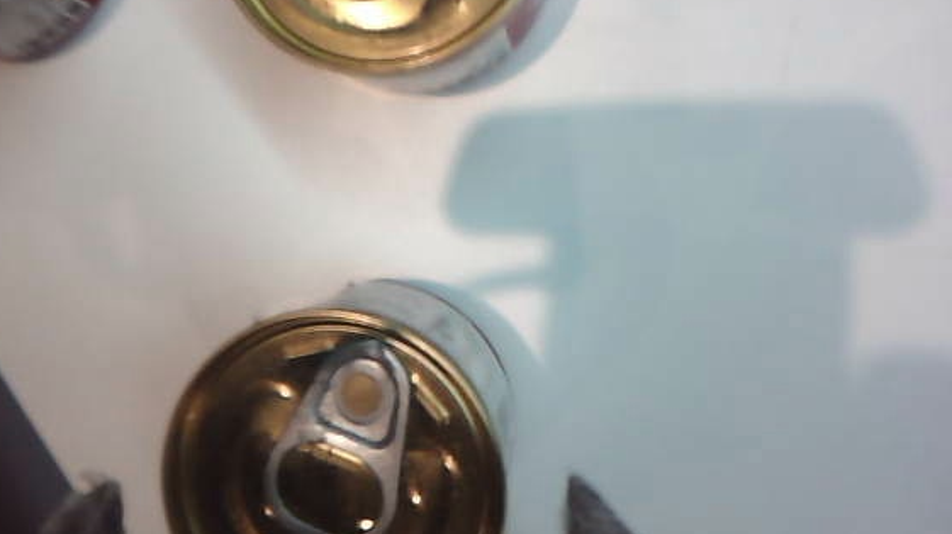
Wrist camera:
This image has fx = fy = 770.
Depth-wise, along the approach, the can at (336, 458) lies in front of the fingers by 0.019 meters.
